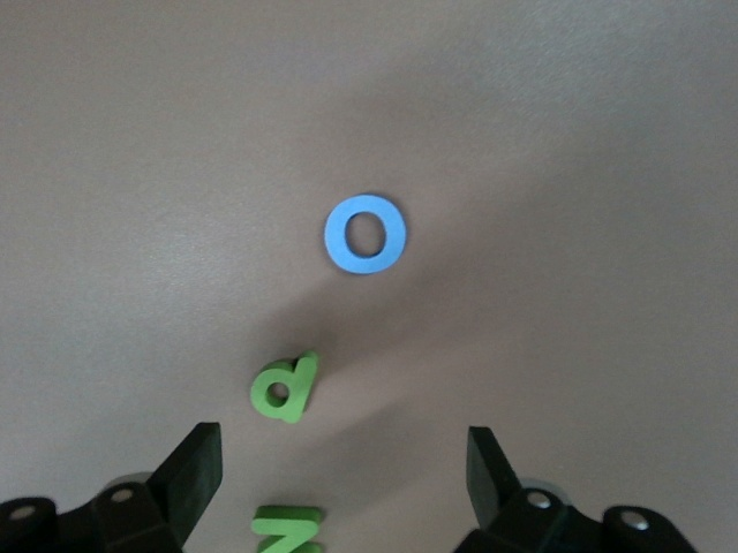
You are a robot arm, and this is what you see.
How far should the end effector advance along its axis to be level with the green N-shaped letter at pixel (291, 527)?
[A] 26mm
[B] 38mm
B
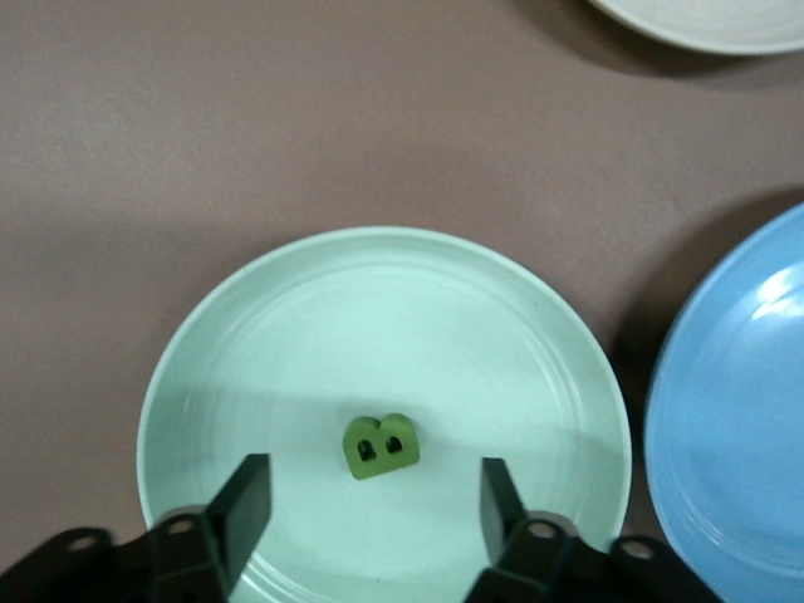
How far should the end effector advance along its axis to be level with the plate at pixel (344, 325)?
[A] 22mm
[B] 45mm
B
